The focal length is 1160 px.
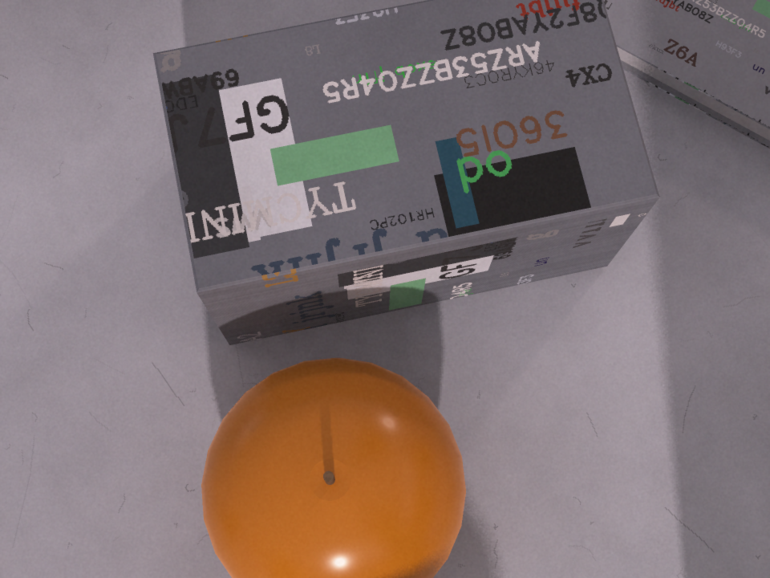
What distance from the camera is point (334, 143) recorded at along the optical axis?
0.30m

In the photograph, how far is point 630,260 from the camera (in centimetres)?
36.2

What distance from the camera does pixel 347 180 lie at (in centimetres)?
29.4

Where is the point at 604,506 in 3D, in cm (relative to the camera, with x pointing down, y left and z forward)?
(6.4, -6.5, 34.4)

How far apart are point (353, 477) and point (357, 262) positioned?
0.176ft

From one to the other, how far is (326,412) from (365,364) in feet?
0.08

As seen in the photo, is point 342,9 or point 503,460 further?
point 342,9

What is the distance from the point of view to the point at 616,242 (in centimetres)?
33.2

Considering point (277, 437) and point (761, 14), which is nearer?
point (277, 437)

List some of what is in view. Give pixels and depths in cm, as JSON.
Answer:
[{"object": "box", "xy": [401, 159], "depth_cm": 29.5}]

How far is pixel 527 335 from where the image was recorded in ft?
1.17

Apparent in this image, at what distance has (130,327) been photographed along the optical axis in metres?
0.35

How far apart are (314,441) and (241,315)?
0.05 m

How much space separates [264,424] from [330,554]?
3.6 centimetres

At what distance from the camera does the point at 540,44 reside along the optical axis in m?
0.30

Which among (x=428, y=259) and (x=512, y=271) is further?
(x=512, y=271)

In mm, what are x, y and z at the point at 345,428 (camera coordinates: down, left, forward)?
(34, 10, 285)

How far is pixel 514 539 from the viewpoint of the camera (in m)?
0.34
